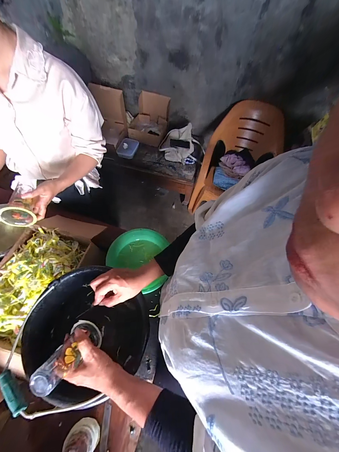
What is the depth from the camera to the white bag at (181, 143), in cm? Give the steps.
Edges: (174, 128), (191, 164)
Real span parallel to the image plane ≈ 33.0 cm
Span in pixels = sqrt((191 - 174)^2 + (164 - 128)^2) = 40 px
Focal length ≈ 180 px
Depth = focal length * real span / span in pixels = 180 * 33.0 / 40 = 148.5 cm
